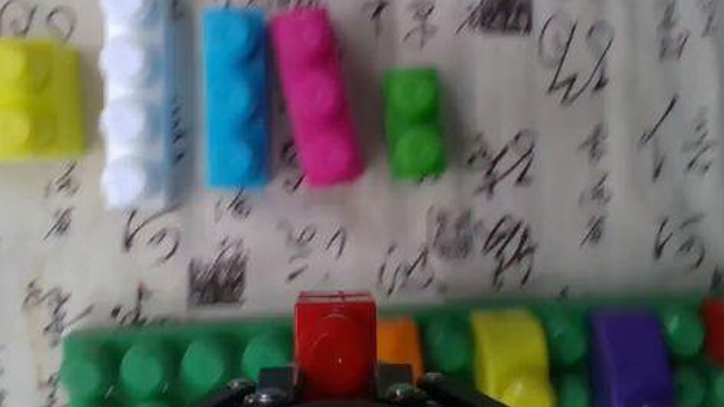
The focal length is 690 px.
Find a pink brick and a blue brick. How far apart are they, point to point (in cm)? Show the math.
Pink brick: at (304, 40), depth ≈ 33.9 cm
Blue brick: at (236, 45), depth ≈ 33.8 cm
Difference in the image plane ≈ 3.3 cm
Depth difference = 33.9 − 33.8 = 0.1 cm
Total distance = √(difference in the image plane² + depth difference²) = √(3.3² + 0.1²) = 3.3 cm
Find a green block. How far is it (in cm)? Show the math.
Location: (413, 111)
Edge pixels: (409, 68), (418, 178)
Size in pixels = √((418 − 409)² + (178 − 68)²) = 110 px
Actual size ≈ 5.8 cm
Distance from the camera = focal length × actual size / size in pixels = 690 × 5.8 / 110 = 36.4 cm
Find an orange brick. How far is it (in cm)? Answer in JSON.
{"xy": [399, 350], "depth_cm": 35.6}
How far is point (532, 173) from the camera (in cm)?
40.5
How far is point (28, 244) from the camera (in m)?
0.393
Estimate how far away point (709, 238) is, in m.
0.411
